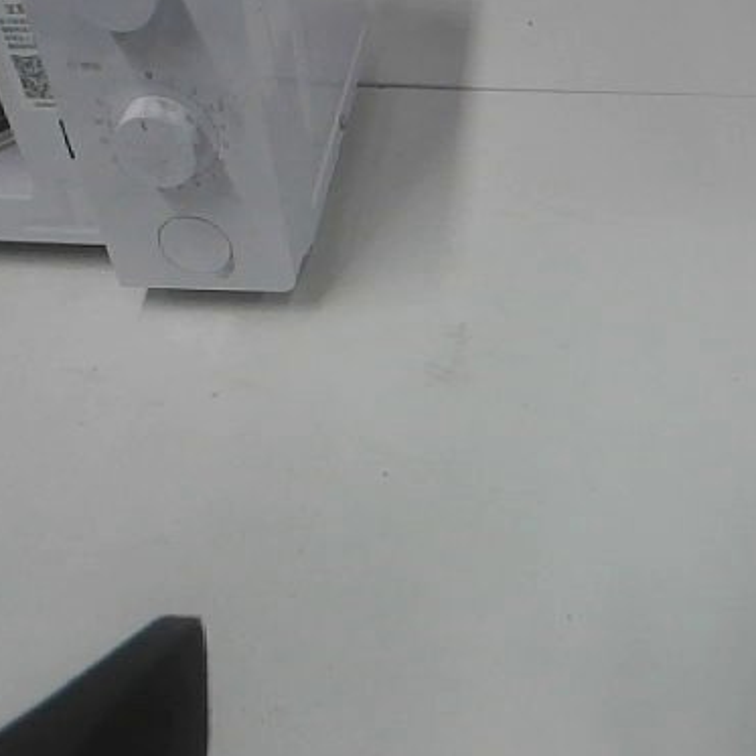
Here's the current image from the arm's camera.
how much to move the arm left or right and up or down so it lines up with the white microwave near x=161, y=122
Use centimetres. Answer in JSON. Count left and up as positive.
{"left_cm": 14.1, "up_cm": 3.9}
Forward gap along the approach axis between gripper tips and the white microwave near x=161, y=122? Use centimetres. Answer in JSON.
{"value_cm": 36.3}
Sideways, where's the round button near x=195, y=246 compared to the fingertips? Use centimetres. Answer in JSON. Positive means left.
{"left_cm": 14.6}
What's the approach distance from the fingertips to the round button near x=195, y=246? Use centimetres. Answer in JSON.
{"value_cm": 40.9}
